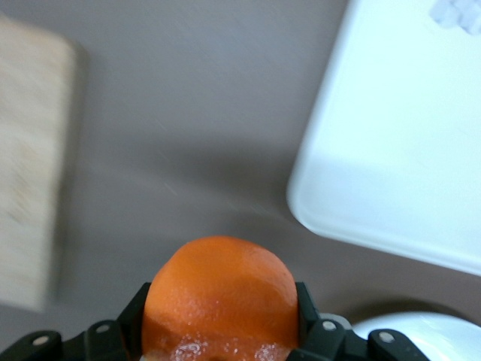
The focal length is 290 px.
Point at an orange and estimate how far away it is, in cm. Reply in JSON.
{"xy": [221, 302], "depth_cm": 11.7}
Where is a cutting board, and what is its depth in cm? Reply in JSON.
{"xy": [42, 65], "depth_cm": 21.3}
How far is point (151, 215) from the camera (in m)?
0.26
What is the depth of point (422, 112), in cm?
23.0
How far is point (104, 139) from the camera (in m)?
0.24
